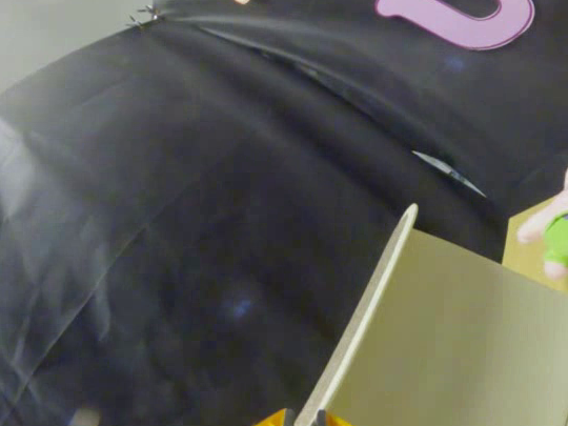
**Question:** I'd like the distance from the camera to the point at column 560, row 237. In cm, please.
**Answer:** 38.0 centimetres.

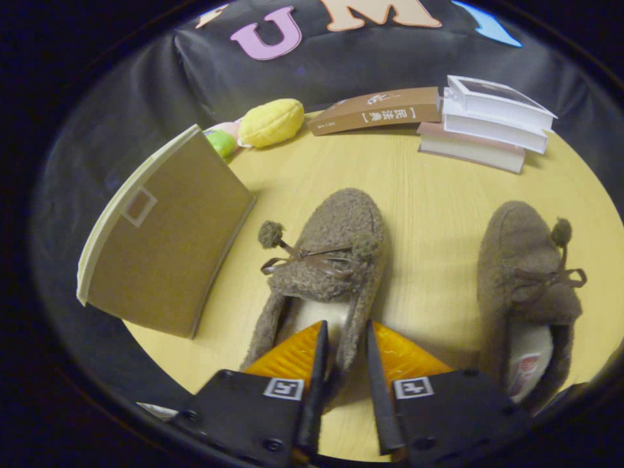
**Question:** I'd like the distance from the camera to the wooden table at column 437, row 195. In cm, please.
**Answer:** 21.2 centimetres.

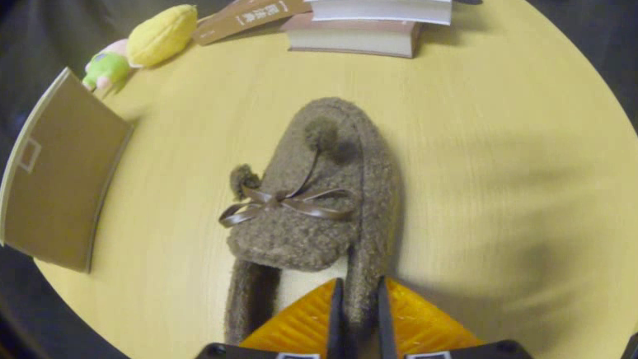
**Question:** I'd like the distance from the camera to the thin brown ribbon bow at column 283, row 202. In cm, please.
**Answer:** 15.2 centimetres.

